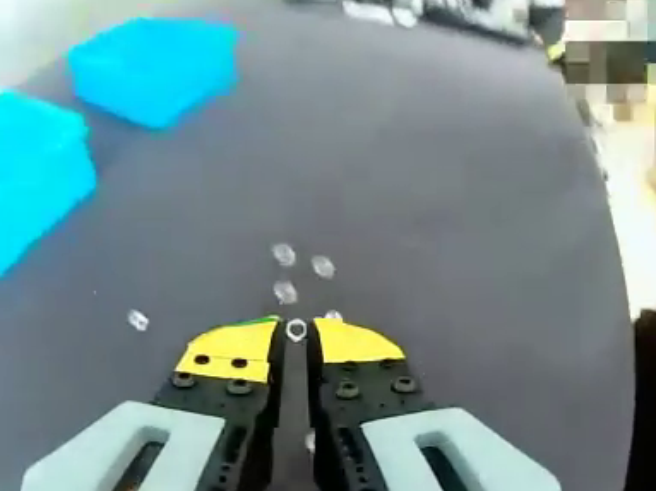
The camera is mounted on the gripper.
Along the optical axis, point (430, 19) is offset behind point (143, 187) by 26 cm.
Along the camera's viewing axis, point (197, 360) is 9 cm out.
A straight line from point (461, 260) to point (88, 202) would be 25 cm long.
